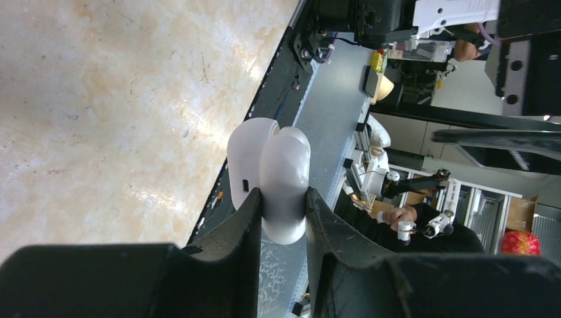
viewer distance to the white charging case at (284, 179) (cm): 12.9
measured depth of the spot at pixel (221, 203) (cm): 37.1
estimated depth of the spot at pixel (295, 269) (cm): 68.3
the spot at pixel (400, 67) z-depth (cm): 580.6
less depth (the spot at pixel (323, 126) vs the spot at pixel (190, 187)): spot at pixel (190, 187)
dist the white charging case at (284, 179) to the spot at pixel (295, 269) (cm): 61.0
